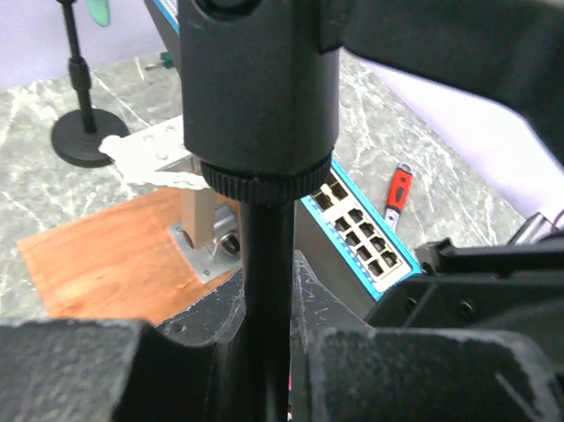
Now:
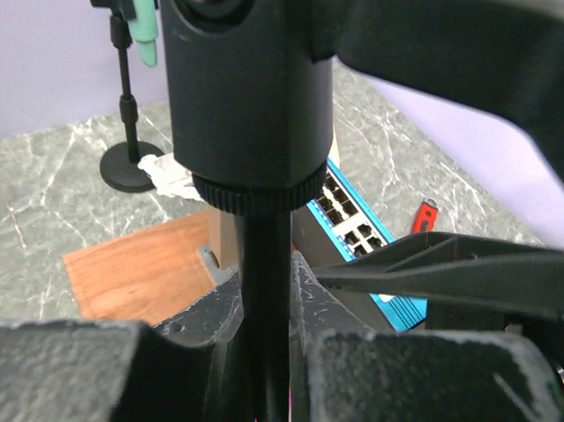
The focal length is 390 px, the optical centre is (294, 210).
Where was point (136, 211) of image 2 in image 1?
[97, 188]
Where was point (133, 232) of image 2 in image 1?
[96, 212]
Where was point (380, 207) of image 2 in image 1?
[356, 174]
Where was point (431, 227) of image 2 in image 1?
[406, 194]
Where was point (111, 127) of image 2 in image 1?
[60, 92]
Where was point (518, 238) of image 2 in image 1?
[488, 201]
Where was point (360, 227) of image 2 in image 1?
[351, 212]
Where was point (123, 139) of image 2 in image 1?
[76, 107]
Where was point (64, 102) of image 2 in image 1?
[1, 64]
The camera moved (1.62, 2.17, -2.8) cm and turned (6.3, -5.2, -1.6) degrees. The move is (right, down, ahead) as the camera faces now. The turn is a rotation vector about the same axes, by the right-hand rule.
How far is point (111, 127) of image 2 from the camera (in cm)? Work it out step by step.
Same point in image 1: (60, 92)
Lens distortion: small
With the camera's turn undone = (60, 92) rotated by (-6.3, 5.2, 1.6) degrees = (114, 136)
Disparity in y = 136 - 127 = 9 px, too small to triangulate
Estimated depth ≈ 70.8 cm
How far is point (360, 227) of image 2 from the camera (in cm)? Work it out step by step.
Same point in image 1: (351, 212)
Lens distortion: small
With the camera's turn undone = (351, 212) rotated by (-6.3, 5.2, 1.6) degrees = (388, 258)
Disparity in y = 258 - 227 = 31 px
Pixels from centre = 258 - 210 = 48 px
Depth = (focal length × move down - pixels from centre × move ahead) / disparity = (390 × 2.17 - 48 × (-2.8)) / 31 = (846.3 - (-134.4)) / 31 = 980.7 / 31 = 31.6 cm
